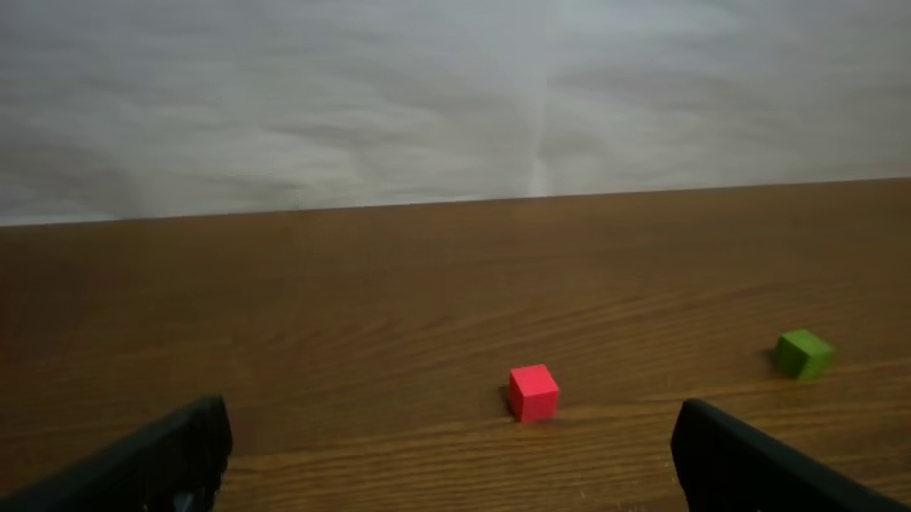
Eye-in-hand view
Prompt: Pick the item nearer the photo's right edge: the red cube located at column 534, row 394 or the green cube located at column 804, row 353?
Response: the green cube

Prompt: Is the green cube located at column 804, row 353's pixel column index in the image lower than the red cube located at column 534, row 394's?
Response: no

